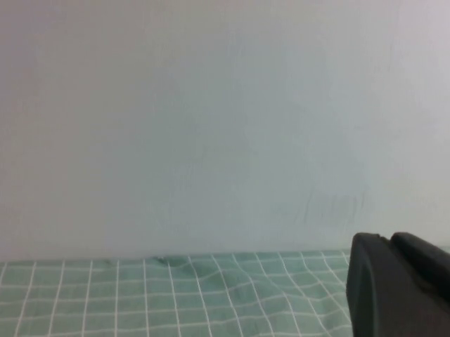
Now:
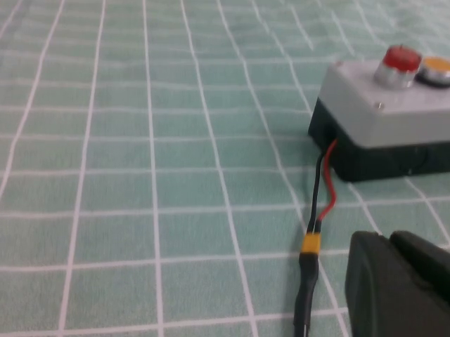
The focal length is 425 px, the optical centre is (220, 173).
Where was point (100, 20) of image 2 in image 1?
out of view
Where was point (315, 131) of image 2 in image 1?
out of view
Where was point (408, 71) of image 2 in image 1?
out of view
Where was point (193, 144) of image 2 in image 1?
out of view
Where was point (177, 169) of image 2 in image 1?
out of view
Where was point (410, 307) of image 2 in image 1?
on the gripper
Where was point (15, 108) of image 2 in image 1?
out of view
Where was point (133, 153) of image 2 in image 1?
out of view
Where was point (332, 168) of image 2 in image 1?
out of view
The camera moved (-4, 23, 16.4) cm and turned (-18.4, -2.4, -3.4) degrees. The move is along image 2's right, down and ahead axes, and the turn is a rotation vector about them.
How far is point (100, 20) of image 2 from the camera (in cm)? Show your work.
In image 1: out of view, so can't triangulate
Depth by eye ≈ 48.4 cm
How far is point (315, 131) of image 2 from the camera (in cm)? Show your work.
In image 1: out of view, so can't triangulate
Depth by eye ≈ 34.8 cm
